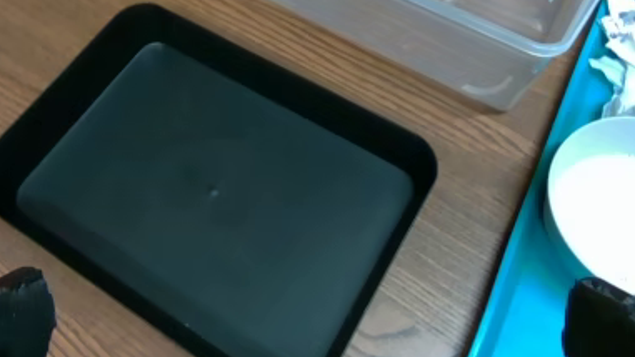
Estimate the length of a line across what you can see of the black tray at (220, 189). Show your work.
Physical span: about 27.1 cm
Edge pixels: (32, 104), (375, 288)
Span in pixels = sqrt((375 - 32)^2 + (288 - 104)^2) = 389 px
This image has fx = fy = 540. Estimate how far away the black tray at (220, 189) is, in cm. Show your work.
Depth = focal length * physical span / span in pixels = 540 * 27.1 / 389 = 37.6 cm
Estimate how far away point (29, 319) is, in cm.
8.8
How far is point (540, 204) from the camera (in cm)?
37.3
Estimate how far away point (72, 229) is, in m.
0.380
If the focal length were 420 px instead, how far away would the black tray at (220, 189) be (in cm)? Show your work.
Depth = focal length * physical span / span in pixels = 420 * 27.1 / 389 = 29.3 cm
